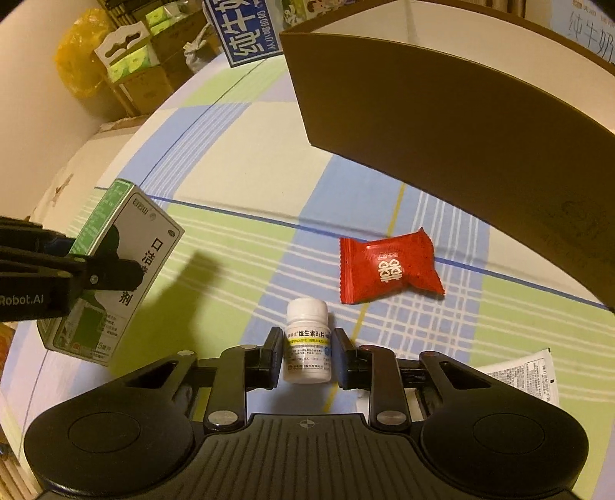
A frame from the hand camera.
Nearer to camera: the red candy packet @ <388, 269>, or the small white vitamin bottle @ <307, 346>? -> The small white vitamin bottle
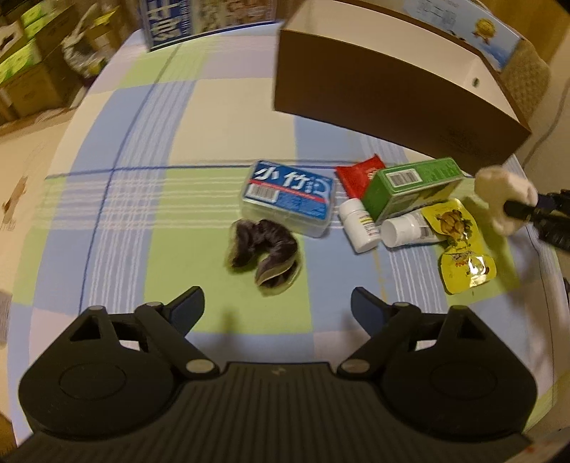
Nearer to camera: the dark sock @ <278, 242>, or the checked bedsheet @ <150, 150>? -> The dark sock
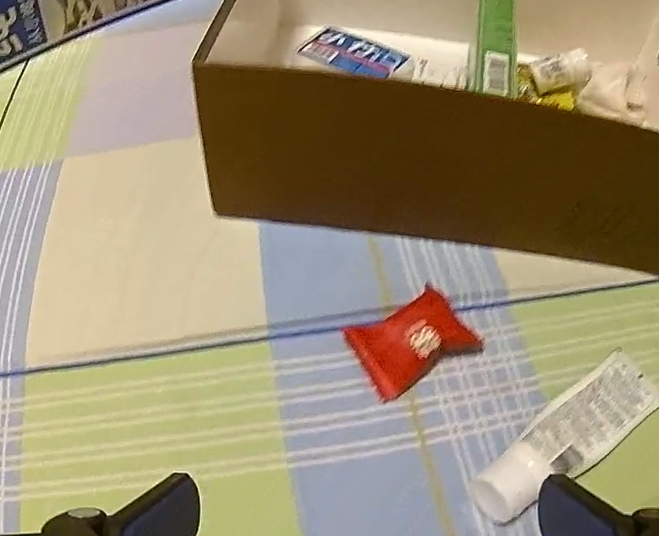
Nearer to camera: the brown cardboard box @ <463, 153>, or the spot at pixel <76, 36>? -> The brown cardboard box @ <463, 153>
